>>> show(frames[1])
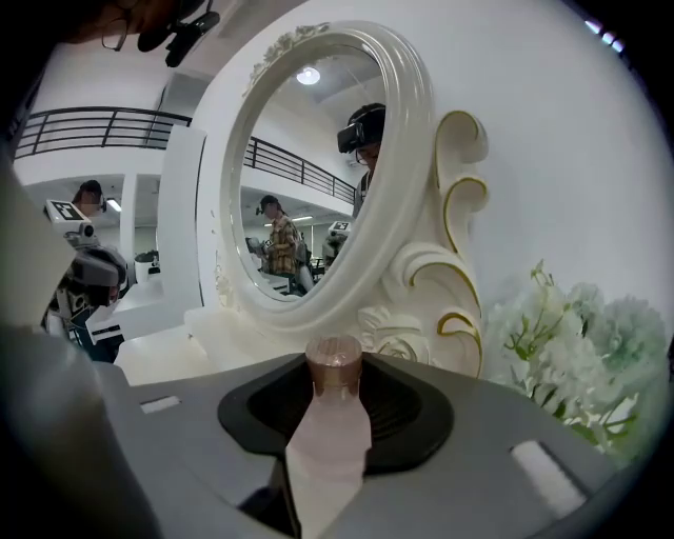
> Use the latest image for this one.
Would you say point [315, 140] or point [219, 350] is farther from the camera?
point [315, 140]
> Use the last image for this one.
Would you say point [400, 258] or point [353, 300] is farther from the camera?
point [353, 300]
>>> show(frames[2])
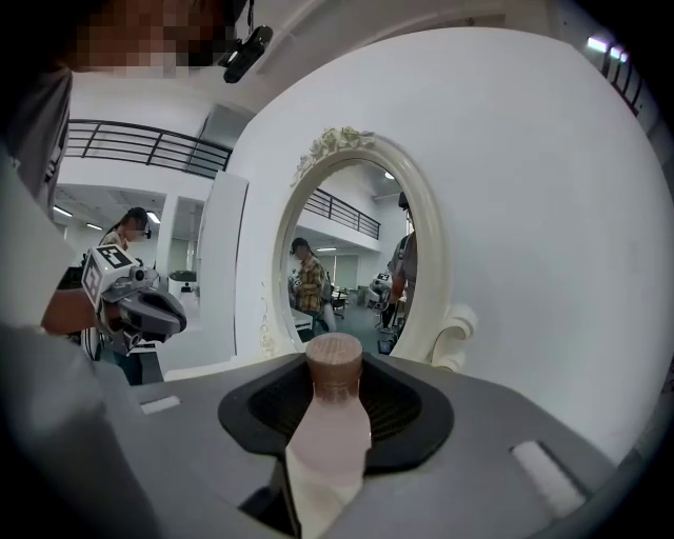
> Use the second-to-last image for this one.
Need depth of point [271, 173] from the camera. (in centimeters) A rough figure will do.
307cm
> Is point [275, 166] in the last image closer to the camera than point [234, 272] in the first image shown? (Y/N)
N
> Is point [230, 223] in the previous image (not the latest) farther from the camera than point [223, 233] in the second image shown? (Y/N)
N
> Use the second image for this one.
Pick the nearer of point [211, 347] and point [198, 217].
point [211, 347]
